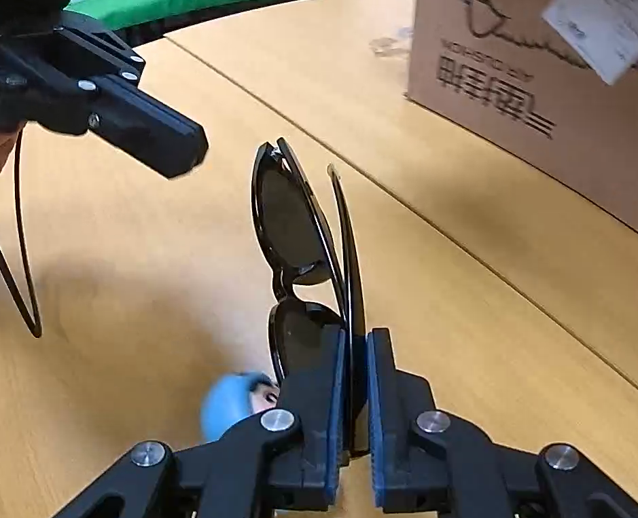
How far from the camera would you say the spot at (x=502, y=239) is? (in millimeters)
275mm
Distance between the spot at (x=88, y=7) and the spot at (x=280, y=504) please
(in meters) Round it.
1.39m
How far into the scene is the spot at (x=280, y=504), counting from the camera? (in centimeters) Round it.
7cm
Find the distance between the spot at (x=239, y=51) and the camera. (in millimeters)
535mm
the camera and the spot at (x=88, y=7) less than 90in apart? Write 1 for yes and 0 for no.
1
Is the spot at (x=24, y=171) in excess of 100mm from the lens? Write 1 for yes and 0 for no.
1
